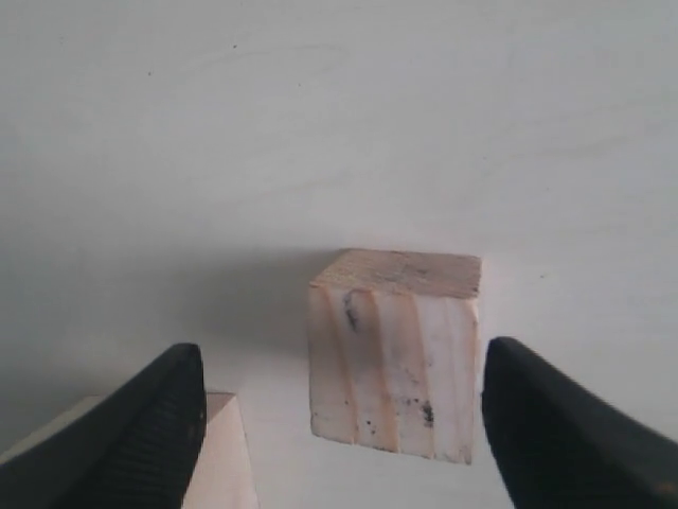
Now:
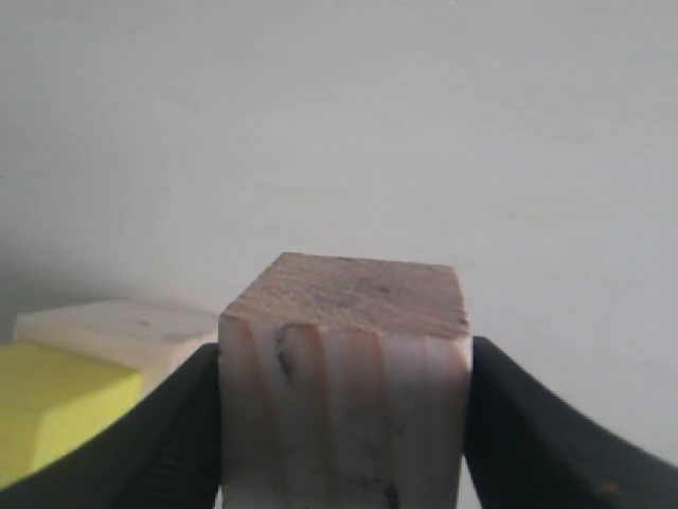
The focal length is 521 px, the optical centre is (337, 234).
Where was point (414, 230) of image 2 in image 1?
[424, 216]
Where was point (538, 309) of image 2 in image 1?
[650, 284]
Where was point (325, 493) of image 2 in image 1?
moved
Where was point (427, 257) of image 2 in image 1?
[454, 249]
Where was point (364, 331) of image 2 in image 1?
moved
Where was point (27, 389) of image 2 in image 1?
out of view
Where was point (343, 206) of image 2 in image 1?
[315, 209]
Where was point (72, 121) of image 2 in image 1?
out of view
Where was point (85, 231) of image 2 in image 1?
[30, 325]
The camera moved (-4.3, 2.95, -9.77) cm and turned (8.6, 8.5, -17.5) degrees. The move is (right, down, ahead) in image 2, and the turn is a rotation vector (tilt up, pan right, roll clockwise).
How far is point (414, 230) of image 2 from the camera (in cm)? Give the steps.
Match in image 1: (424, 216)
Lens distortion: small
Corrected for the turn = (424, 216) rotated by (-8.6, -8.5, 17.5) degrees = (337, 308)
Disparity in y = 308 - 230 = 78 px
Pixels from centre = 308 - 234 = 74 px
Depth = (focal length · move down - pixels from centre · move ahead) / disparity = (521 · 2.95 - 74 · (-9.77)) / 78 = (1536.95 - (-722.98)) / 78 = 2259.93 / 78 = 29.0 cm
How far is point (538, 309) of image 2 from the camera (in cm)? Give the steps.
Match in image 1: (650, 284)
Lens distortion: small
Corrected for the turn = (650, 284) rotated by (-8.6, -8.5, 17.5) degrees = (524, 436)
Disparity in y = 436 - 309 = 127 px
Pixels from centre = 436 - 234 = 202 px
Depth = (focal length · move down - pixels from centre · move ahead) / disparity = (521 · 2.95 - 202 · (-9.77)) / 127 = (1536.95 - (-1973.54)) / 127 = 3510.49 / 127 = 27.6 cm
